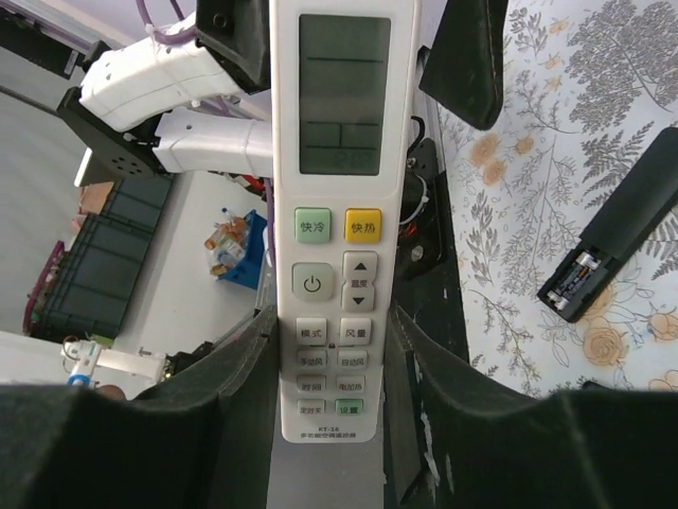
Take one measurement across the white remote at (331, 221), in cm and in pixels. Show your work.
Physical size: about 3.4 cm
Opposite edges: (277, 221), (398, 221)
Size in pixels = 398 - 277 = 121 px
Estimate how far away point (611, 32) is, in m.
0.371
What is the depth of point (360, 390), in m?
0.144
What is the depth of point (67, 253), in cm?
205.6
